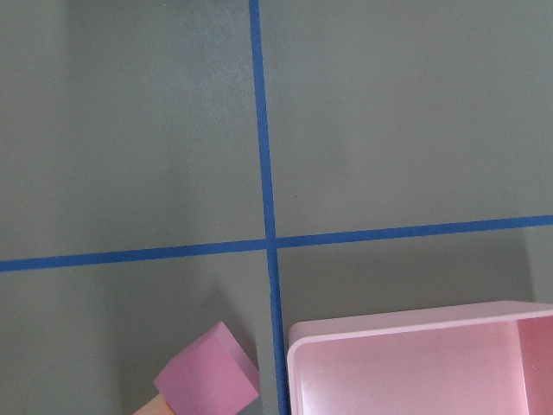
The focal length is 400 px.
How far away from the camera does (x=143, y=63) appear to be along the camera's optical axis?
394mm

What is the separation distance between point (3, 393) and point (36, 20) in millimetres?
355

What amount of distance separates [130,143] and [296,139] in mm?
162

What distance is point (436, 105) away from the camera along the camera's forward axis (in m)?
0.411

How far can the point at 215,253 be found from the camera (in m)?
0.379

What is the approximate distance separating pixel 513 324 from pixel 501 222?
0.328 feet

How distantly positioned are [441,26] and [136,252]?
0.387 metres

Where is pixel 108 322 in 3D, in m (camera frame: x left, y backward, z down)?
(0.156, -0.369, 0.108)

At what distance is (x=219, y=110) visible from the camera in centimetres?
39.4

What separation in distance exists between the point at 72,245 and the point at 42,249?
2.7cm

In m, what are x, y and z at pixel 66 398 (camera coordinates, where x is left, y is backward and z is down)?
(0.192, -0.361, 0.175)

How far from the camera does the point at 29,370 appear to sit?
36.1 centimetres

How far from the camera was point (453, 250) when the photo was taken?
15.64 inches

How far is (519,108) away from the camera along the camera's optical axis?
415 mm

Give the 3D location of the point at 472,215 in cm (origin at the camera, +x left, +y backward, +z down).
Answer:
(-19.7, -40.1, 1.0)

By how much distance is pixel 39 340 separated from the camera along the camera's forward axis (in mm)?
364

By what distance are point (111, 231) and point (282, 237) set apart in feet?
0.533

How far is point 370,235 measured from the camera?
39.2 cm
